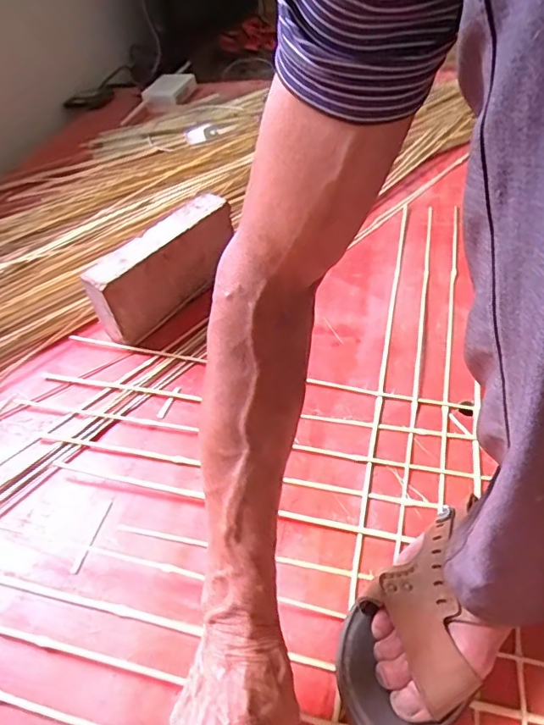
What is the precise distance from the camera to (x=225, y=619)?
34.7 cm

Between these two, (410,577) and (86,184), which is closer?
(410,577)

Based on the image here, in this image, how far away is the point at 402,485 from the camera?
51.7 centimetres

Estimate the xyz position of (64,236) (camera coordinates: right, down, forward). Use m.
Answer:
(-0.335, -0.204, 0.829)

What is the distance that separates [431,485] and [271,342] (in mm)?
271

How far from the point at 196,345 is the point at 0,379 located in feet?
0.85

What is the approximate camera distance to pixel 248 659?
13.04 inches

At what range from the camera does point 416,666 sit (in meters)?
0.37

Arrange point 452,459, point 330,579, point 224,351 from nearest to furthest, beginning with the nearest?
point 224,351
point 330,579
point 452,459

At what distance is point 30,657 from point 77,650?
0.04 meters

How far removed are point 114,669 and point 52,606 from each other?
3.44 inches

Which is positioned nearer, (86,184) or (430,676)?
(430,676)

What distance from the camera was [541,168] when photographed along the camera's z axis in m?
0.15

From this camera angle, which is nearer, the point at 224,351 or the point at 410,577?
the point at 224,351

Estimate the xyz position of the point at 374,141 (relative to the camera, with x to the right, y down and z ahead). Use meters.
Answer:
(0.052, -0.113, 0.261)

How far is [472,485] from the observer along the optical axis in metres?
0.51

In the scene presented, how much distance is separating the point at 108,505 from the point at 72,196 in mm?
663

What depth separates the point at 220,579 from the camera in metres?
0.35

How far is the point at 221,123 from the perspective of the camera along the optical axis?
1132mm

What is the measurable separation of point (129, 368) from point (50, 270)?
23.4cm

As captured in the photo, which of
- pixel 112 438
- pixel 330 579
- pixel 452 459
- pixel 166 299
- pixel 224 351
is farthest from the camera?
pixel 166 299

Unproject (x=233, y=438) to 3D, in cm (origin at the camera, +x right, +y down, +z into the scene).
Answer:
(-2.6, 5.2, 34.9)

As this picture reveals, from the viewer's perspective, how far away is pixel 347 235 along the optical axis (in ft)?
1.01
